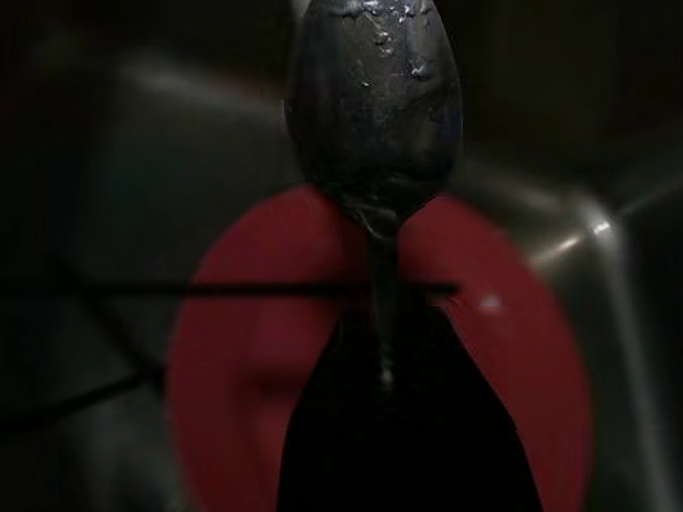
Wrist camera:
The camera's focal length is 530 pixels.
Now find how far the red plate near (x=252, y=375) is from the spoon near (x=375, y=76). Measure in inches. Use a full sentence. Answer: The distance from the spoon near (x=375, y=76) to the red plate near (x=252, y=375) is 6.3 inches.
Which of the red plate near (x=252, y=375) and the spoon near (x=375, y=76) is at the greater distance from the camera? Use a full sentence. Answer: Of the red plate near (x=252, y=375) and the spoon near (x=375, y=76), the more distant from the viewpoint is the red plate.
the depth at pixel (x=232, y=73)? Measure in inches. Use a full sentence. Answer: The estimated depth of pixel (x=232, y=73) from the camera is 12.6 inches.
